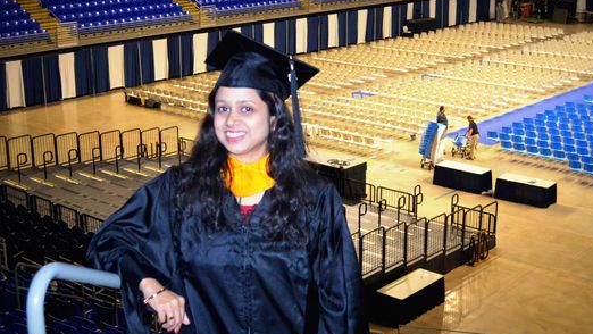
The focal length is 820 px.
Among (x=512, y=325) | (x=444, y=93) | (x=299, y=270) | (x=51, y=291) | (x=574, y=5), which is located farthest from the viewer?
(x=574, y=5)

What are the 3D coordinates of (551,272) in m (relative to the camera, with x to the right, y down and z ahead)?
(4.54, 1.87, 14.57)

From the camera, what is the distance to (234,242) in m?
3.22

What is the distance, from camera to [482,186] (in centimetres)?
1860

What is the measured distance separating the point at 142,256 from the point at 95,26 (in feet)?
87.3

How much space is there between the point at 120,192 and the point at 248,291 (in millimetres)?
15011

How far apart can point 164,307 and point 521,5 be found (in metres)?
46.7

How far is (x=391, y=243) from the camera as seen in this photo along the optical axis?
1509 cm

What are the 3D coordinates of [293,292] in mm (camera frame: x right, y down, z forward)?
(-11, 497, 3242)

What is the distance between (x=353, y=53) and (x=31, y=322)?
3250 cm

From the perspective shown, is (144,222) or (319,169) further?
(319,169)

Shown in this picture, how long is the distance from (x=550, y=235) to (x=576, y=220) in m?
1.13

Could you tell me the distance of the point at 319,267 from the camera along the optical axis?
3250 mm

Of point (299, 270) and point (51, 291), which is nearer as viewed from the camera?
point (299, 270)

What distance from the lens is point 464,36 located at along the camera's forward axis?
127ft

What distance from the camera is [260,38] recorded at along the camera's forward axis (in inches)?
1330

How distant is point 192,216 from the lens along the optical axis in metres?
3.22

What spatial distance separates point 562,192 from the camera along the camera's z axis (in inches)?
741

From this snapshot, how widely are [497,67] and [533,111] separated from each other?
5.57m

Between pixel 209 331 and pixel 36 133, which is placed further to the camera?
pixel 36 133

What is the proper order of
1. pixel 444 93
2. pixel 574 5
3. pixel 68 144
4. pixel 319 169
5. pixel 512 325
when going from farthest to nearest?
pixel 574 5 → pixel 444 93 → pixel 68 144 → pixel 319 169 → pixel 512 325

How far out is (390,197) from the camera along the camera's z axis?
18.3 meters

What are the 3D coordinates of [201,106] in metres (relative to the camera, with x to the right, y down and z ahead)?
(-2.98, -1.91, 25.62)
